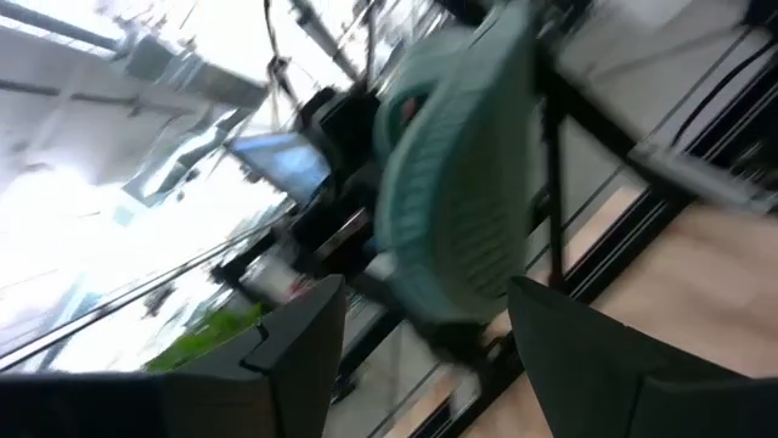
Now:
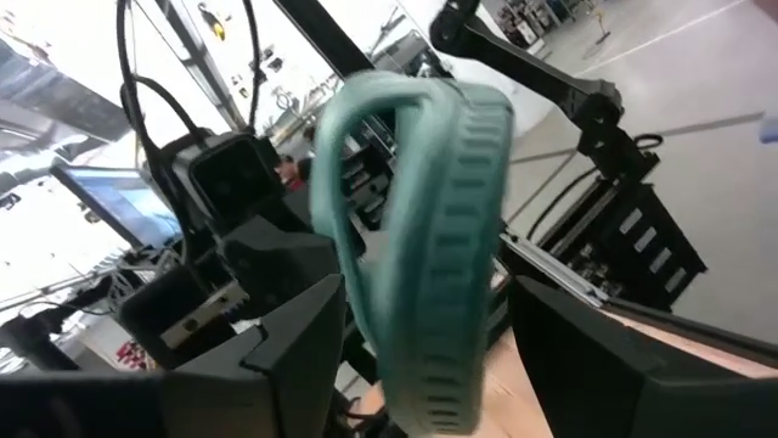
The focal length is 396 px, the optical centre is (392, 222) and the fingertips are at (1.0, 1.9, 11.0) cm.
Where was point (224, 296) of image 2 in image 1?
[355, 220]
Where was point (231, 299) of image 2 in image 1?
[359, 223]
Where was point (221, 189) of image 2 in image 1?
[346, 137]
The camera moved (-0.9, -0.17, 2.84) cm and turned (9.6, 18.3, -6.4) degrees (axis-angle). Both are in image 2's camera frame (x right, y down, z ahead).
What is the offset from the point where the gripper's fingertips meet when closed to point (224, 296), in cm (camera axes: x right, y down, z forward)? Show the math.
Same point in image 1: (355, 220)
Lens distortion: small, but the parallax is too slight for a reliable depth
Depth ≈ 22.0 cm
Right of the camera = (x - centre x) × depth / focal length = (224 - 392) × 22.0 / 396 = -9.3 cm
Down from the camera = (y - centre y) × depth / focal length = (296 - 222) × 22.0 / 396 = 4.1 cm
From the fingertips = (right, down, depth) - fingertips = (-9.3, 4.1, 22.0) - (1.0, 1.9, 11.0) = (-10.3, 2.2, 11.0) cm
Between the fingers? no
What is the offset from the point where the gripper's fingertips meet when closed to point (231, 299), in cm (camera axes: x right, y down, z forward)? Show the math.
Same point in image 1: (359, 223)
Lens distortion: too large to triangulate
Depth ≈ 22.2 cm
Right of the camera = (x - centre x) × depth / focal length = (231 - 392) × 22.2 / 396 = -9.0 cm
Down from the camera = (y - centre y) × depth / focal length = (299 - 222) × 22.2 / 396 = 4.3 cm
From the fingertips = (right, down, depth) - fingertips = (-9.0, 4.3, 22.2) - (1.0, 1.9, 11.0) = (-10.0, 2.4, 11.2) cm
Between the fingers? no
